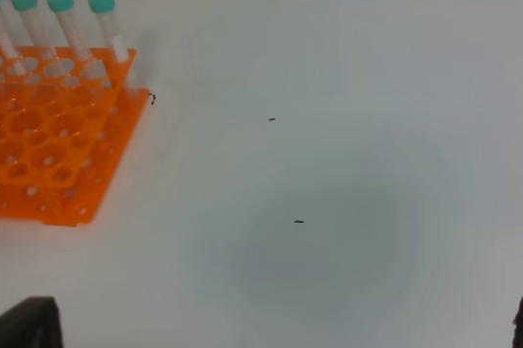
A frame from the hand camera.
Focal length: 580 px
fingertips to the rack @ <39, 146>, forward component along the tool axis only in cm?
36.1 cm along the approach axis.
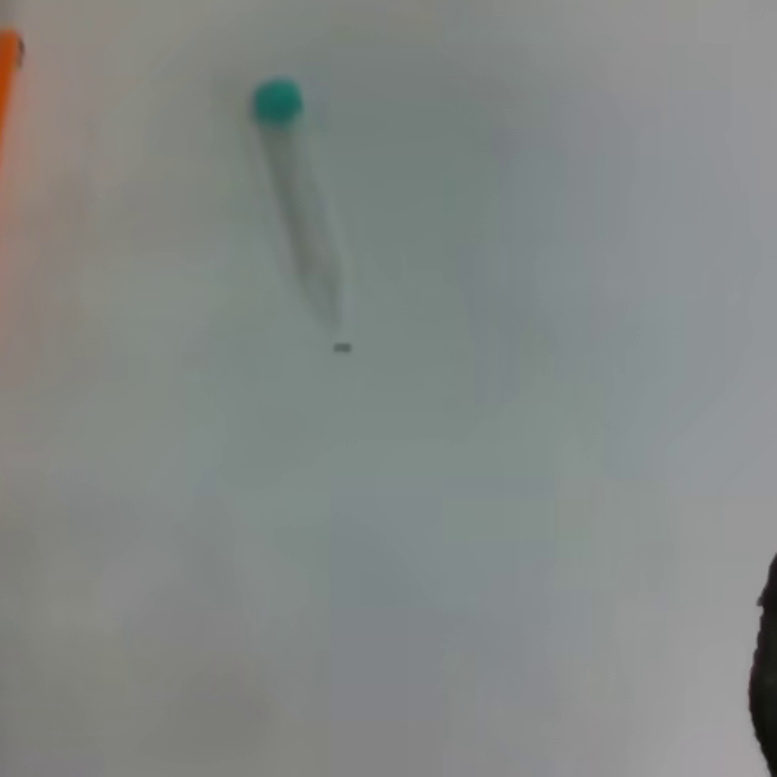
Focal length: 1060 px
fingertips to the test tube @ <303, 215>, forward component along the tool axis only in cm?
35.4 cm along the approach axis.
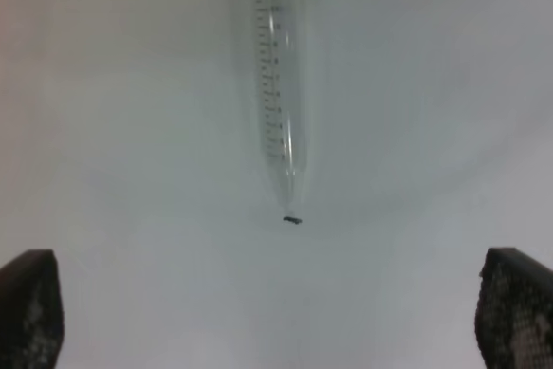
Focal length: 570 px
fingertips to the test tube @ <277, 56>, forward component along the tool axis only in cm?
13.3 cm along the approach axis.
